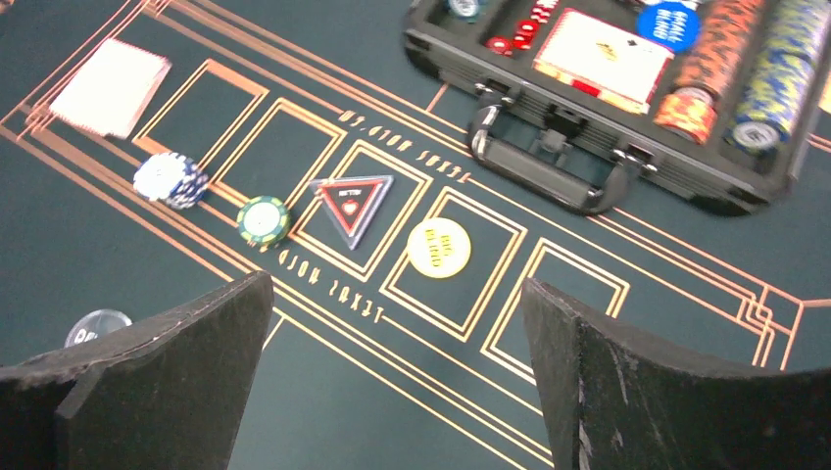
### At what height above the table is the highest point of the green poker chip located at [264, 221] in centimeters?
2.0 cm.

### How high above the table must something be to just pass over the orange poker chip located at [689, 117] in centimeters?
6.5 cm.

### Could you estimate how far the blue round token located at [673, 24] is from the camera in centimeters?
34.5 cm.

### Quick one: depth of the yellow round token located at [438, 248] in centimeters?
34.3 cm.

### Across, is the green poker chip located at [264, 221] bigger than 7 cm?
No.

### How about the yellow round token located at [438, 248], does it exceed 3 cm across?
Yes.

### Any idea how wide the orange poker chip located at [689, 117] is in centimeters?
4.1 cm.

